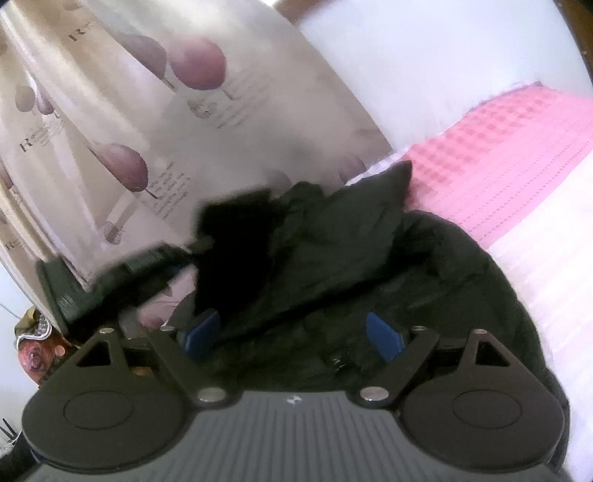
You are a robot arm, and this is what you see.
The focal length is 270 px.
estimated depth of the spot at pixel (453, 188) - 30 centimeters
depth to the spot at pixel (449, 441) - 4 centimeters
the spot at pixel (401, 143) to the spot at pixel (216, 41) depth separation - 10 centimeters
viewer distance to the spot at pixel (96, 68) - 39 centimeters
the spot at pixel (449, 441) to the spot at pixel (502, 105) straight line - 52 centimeters
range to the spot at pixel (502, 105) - 32 centimeters
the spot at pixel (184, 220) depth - 58 centimeters
